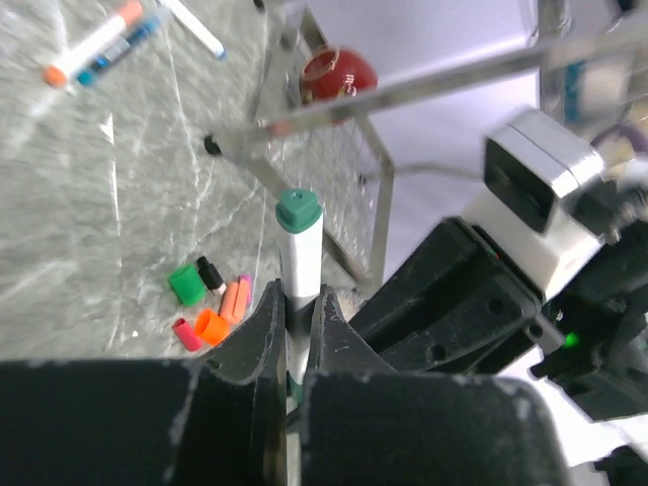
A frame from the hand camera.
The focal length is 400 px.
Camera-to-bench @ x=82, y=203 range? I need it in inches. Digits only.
11.0
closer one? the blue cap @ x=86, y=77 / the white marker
white marker
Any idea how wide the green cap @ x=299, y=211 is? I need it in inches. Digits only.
0.5
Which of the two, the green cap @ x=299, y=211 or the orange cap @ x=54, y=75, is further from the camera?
orange cap
